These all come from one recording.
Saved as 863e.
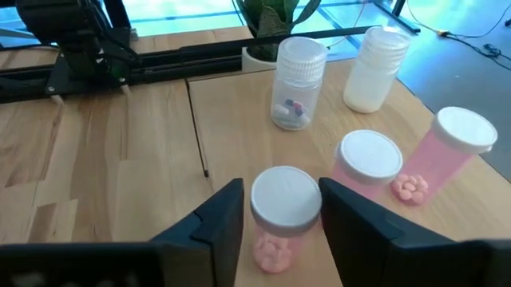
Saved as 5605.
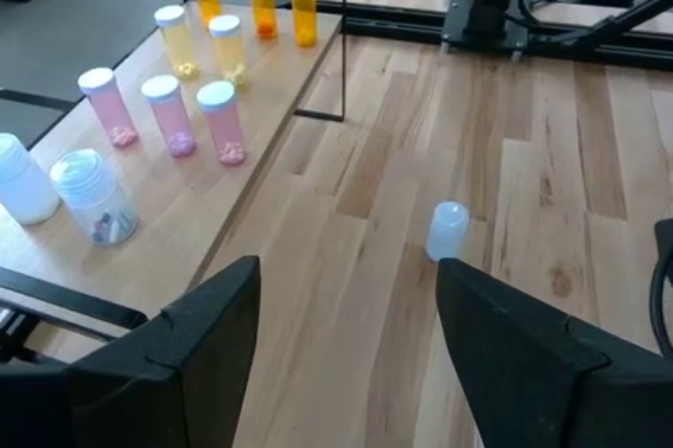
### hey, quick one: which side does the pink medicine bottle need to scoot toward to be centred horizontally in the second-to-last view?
left

